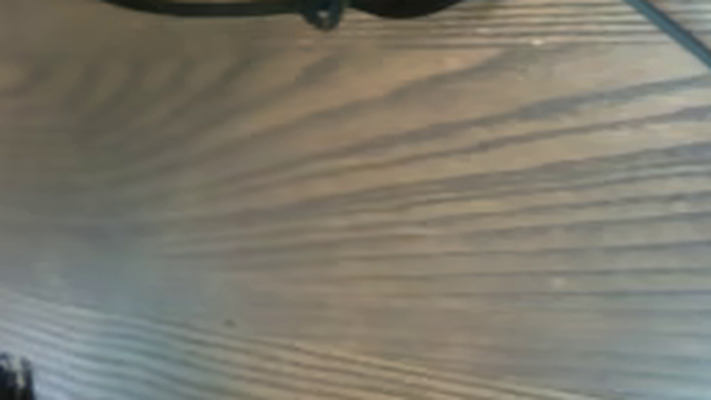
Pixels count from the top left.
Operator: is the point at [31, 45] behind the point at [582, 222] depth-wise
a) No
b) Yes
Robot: b) Yes
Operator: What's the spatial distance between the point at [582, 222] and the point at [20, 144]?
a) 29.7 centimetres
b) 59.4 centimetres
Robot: a) 29.7 centimetres
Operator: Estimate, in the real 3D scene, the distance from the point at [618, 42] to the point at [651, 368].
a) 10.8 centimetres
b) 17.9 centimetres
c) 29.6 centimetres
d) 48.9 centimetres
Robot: a) 10.8 centimetres
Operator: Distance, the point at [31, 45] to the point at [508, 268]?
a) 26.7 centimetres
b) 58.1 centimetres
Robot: a) 26.7 centimetres
